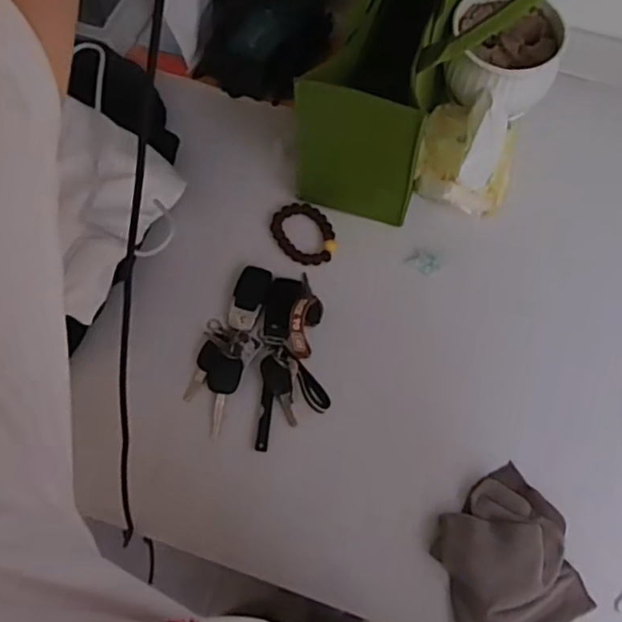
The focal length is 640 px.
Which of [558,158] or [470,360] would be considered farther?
[558,158]

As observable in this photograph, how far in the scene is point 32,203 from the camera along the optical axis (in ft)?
0.745

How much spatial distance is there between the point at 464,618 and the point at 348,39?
0.542 meters

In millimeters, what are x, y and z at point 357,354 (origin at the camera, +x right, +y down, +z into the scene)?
(52, 48, 707)

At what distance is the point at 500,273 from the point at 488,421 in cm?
16.5

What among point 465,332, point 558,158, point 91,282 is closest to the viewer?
point 91,282

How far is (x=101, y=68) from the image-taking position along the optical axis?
0.714 m

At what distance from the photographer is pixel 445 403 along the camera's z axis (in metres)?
0.685

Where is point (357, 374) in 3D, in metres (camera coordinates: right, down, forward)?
(0.052, 0.070, 0.703)

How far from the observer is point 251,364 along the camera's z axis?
673mm

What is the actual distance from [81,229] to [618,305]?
0.564 meters

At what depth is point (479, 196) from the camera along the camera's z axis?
0.723m

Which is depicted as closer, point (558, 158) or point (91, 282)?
point (91, 282)

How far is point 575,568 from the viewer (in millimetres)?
598

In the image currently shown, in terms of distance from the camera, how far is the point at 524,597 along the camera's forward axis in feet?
1.883

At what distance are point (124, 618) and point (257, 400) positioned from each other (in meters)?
0.421

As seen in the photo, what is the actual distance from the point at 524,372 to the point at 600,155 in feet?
1.086

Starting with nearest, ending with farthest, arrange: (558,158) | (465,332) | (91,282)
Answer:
(91,282), (465,332), (558,158)

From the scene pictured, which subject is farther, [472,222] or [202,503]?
[472,222]

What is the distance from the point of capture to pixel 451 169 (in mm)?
723

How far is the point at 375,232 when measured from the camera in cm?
73.3

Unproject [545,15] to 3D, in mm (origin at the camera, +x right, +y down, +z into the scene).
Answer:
(272, -343, 726)
